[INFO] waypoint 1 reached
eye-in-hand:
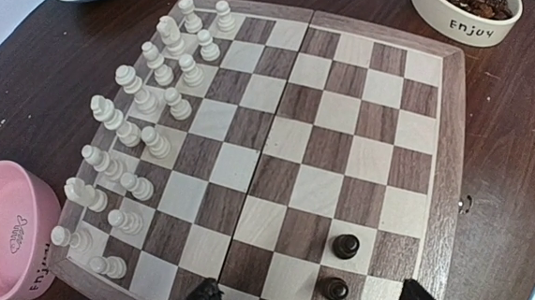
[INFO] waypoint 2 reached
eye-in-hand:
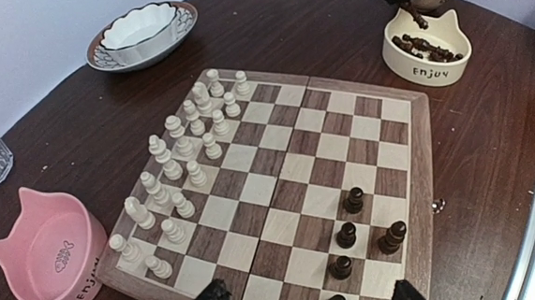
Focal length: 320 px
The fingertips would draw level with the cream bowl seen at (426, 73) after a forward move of 31.9 centimetres.
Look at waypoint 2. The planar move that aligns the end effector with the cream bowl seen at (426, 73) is 15.0 centimetres to the right and 0.0 centimetres up.
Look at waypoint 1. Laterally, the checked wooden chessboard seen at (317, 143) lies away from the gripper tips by 0.5 centimetres to the right.
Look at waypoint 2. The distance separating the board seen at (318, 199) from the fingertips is 17.9 centimetres.
